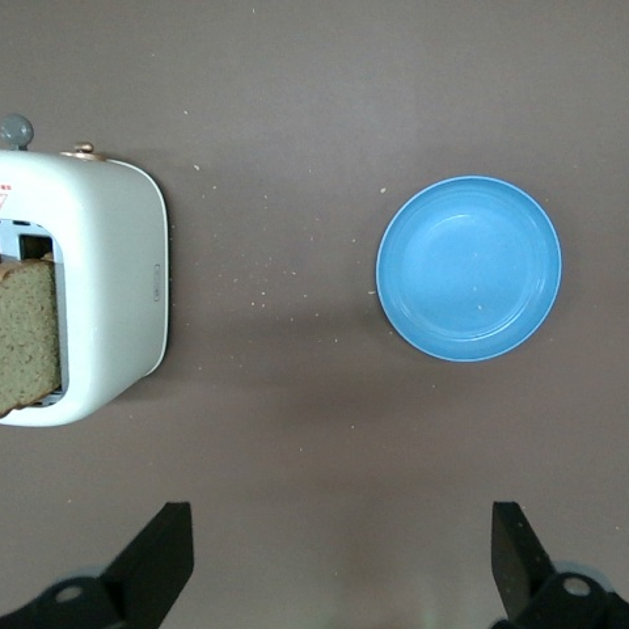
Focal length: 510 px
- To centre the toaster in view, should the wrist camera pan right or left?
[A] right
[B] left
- B
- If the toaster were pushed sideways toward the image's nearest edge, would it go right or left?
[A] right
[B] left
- B
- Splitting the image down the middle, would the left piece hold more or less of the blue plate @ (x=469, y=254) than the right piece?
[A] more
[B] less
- B
